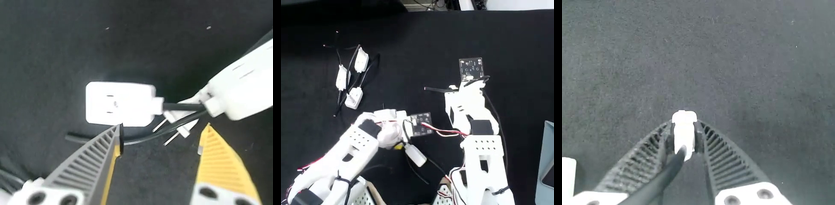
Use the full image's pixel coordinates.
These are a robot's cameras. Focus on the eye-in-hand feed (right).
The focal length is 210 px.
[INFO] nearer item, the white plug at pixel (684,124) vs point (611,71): The white plug at pixel (684,124).
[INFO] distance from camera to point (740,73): 23.4cm.
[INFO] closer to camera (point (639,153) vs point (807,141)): Point (639,153).
